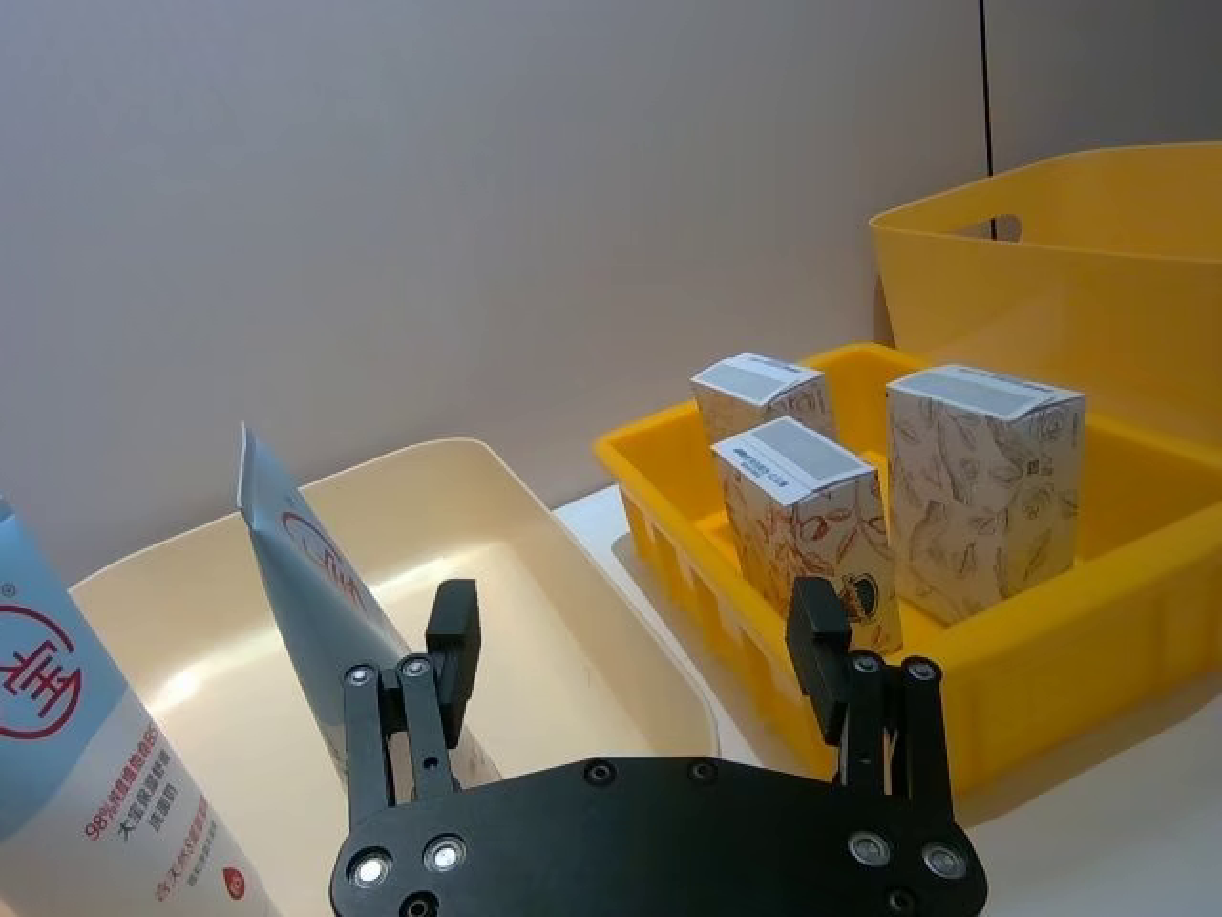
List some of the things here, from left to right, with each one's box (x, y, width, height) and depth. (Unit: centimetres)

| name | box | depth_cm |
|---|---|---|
| blue and white tube | [0, 499, 277, 418] | 19.9 |
| cream plastic bin | [73, 439, 643, 478] | 35.1 |
| blue and white tube | [237, 428, 263, 359] | 18.3 |
| yellow plastic basket | [596, 344, 626, 447] | 23.2 |
| small patterned box | [691, 353, 145, 90] | 34.0 |
| small patterned box | [714, 418, 187, 235] | 24.5 |
| yellow plastic bin | [871, 143, 351, 308] | 34.7 |
| small patterned box | [888, 365, 197, 258] | 26.6 |

